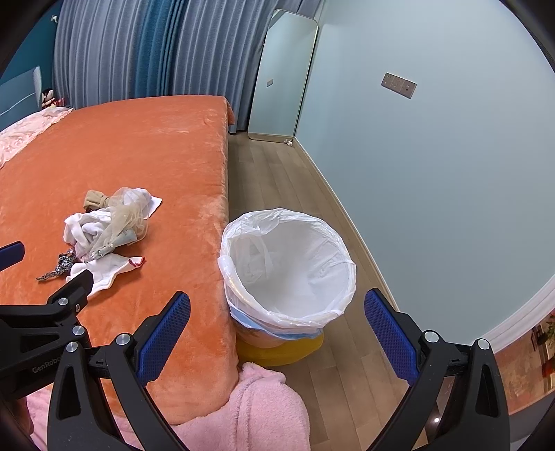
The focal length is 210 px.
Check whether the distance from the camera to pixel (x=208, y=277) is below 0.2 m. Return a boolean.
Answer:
false
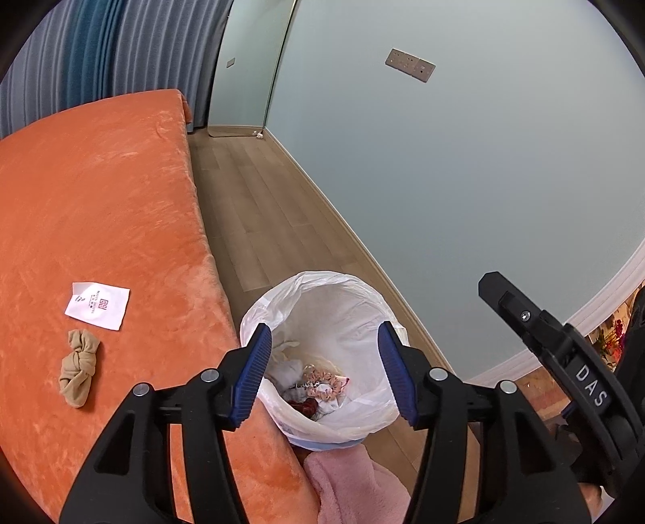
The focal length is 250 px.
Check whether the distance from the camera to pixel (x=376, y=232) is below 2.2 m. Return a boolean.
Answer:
true
